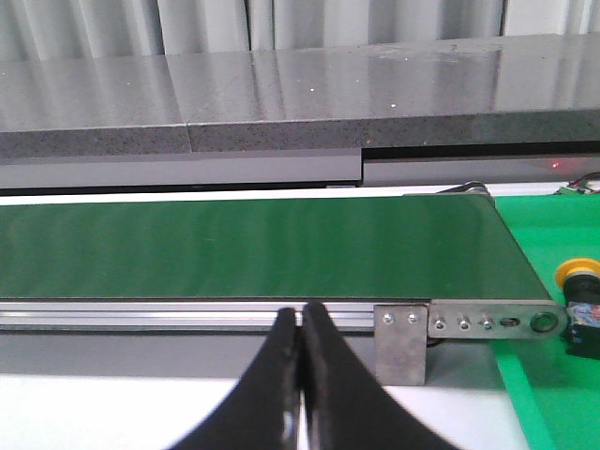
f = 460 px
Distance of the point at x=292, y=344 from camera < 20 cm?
yes
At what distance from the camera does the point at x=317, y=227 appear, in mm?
~383 mm
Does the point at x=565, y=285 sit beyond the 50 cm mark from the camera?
no
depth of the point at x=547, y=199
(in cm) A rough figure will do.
~48 cm
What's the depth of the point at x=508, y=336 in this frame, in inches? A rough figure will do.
~11 in
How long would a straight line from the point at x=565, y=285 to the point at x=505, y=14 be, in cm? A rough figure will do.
~86 cm
